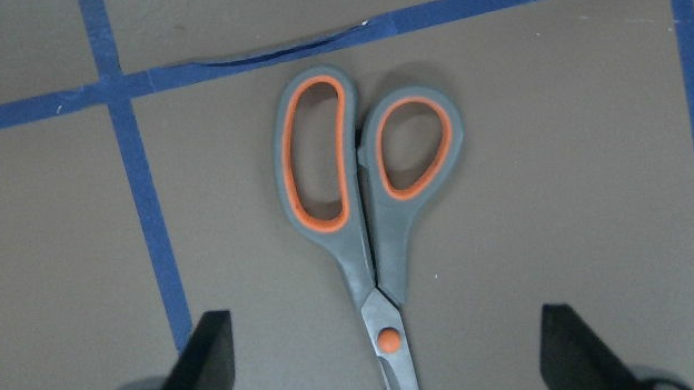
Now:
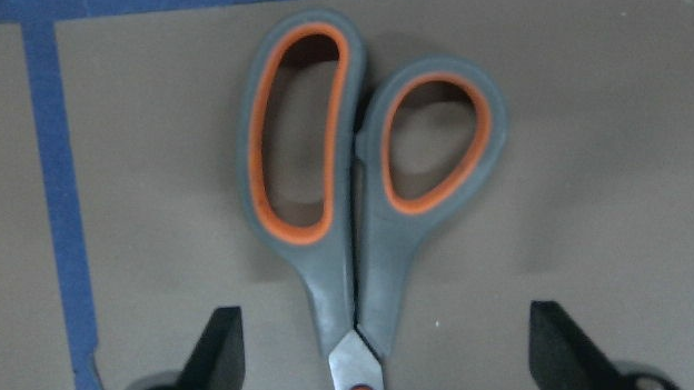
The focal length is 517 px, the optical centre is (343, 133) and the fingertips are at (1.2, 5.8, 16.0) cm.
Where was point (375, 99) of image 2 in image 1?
[367, 122]
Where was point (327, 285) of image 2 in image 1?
[352, 258]
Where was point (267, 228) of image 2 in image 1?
[304, 224]
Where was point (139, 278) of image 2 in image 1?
[216, 274]
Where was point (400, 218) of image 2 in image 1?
[397, 203]
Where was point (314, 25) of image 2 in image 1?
[317, 77]
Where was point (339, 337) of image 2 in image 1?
[366, 295]
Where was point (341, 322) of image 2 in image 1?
[366, 283]
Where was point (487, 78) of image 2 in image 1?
[444, 96]
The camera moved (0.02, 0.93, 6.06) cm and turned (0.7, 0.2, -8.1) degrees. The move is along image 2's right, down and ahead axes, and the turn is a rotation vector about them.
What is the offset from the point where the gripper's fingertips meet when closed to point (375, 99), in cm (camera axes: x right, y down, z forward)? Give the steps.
In image 1: (367, 122)
Lens distortion: small
With the camera's turn undone = (367, 122) rotated by (-0.7, -0.2, 8.1) degrees = (366, 132)
Parallax in y = 132 - 99 = 33 px
Pixels from centre = 132 - 133 = -1 px
Depth = (focal length * move down - pixels from centre * move ahead) / parallax = (517 * 0.93 - (-1) * 6.06) / 33 = (480.81 - (-6.06)) / 33 = 486.87 / 33 = 14.8 cm
Right of the camera = (x - centre x) * depth / focal length = (375 - 343) * 14.8 / 517 = 0.9 cm
Down from the camera = (y - centre y) * depth / focal length = (99 - 133) * 14.8 / 517 = -1.0 cm
Offset = (right, down, depth) - fingertips = (0.9, -1.0, 14.8) - (1.2, 5.8, 16.0) = (-0.3, -6.8, -1.2) cm
Between the fingers? no
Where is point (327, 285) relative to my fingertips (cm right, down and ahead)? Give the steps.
In image 1: (352, 258)
Lens distortion: small
With the camera's turn undone = (352, 258) rotated by (-0.7, -0.2, 8.1) degrees = (332, 265)
Parallax in y = 265 - 285 = -20 px
Pixels from centre = 265 - 133 = 132 px
Depth = (focal length * move down - pixels from centre * move ahead) / parallax = (517 * 0.93 - 132 * 6.06) / (-20) = (480.81 - 799.92) / (-20) = -319.11 / (-20) = 16.0 cm
Right of the camera = (x - centre x) * depth / focal length = (327 - 343) * 16.0 / 517 = -0.5 cm
Down from the camera = (y - centre y) * depth / focal length = (285 - 133) * 16.0 / 517 = 4.7 cm
Offset = (right, down, depth) - fingertips = (-0.5, 4.7, 16.0) - (1.2, 5.8, 16.0) = (-1.7, -1.1, 0.0) cm
Between the fingers? maybe
